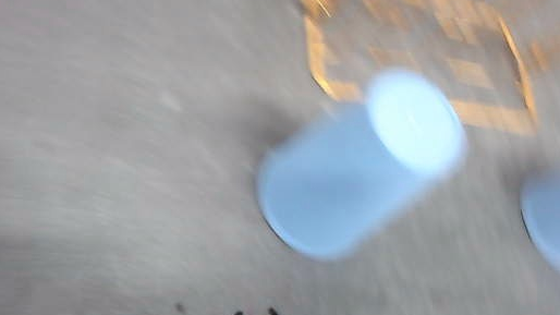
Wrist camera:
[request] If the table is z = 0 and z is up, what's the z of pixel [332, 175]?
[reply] Its height is 6.8 centimetres.
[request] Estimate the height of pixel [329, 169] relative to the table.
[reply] It's 6.9 centimetres up.
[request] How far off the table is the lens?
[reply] It's 28.0 centimetres up.
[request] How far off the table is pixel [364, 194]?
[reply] It's 7.6 centimetres up.
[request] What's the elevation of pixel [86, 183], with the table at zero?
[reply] It's 0.0 centimetres up.
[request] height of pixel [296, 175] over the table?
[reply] It's 4.2 centimetres up.
